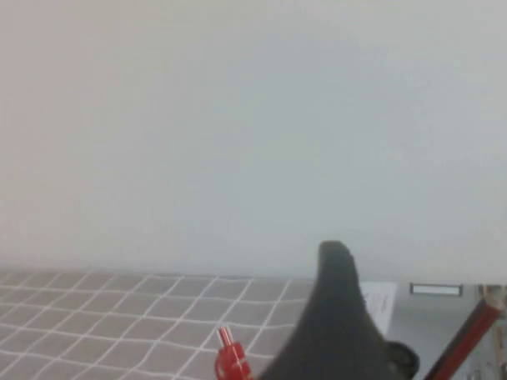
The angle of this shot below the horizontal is 19 deg.
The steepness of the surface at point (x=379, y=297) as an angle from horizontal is 6 deg.
